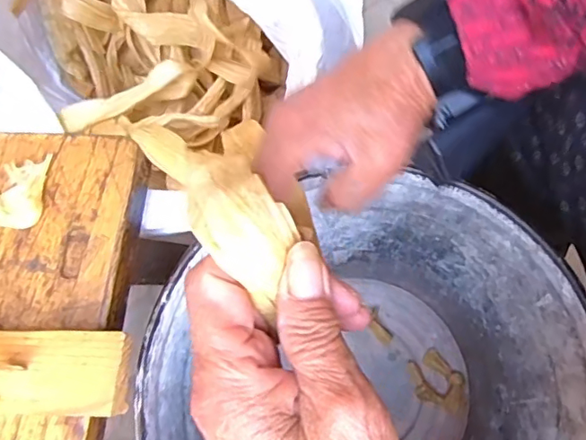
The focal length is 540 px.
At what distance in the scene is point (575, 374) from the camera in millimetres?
357

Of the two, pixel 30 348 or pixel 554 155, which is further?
pixel 554 155

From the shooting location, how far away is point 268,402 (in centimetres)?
17.2

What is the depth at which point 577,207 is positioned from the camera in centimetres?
36.8

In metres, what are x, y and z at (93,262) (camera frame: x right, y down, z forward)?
(-0.124, 0.027, 0.342)

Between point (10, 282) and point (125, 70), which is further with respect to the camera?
point (125, 70)

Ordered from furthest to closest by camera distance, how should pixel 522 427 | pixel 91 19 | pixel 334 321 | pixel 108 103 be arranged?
1. pixel 91 19
2. pixel 108 103
3. pixel 522 427
4. pixel 334 321

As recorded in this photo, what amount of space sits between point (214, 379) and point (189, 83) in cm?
39.7

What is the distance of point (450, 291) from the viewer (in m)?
0.563

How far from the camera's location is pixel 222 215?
19.2cm

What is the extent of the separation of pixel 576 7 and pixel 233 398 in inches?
8.85

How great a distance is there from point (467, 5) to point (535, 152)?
7.05 inches

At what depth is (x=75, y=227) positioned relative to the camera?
1.138ft

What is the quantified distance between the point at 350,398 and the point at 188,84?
1.348 feet

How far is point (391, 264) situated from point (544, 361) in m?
0.209

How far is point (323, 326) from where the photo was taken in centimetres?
18.6

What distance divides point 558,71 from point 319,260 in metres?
0.158

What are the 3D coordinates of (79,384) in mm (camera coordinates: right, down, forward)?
(-117, 90, 299)

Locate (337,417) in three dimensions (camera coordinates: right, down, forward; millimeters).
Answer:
(14, 62, 168)

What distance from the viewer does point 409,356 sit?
0.668 meters

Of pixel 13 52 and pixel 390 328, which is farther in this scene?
pixel 390 328

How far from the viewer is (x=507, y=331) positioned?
475mm

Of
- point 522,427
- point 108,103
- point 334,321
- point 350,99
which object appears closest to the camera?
point 334,321
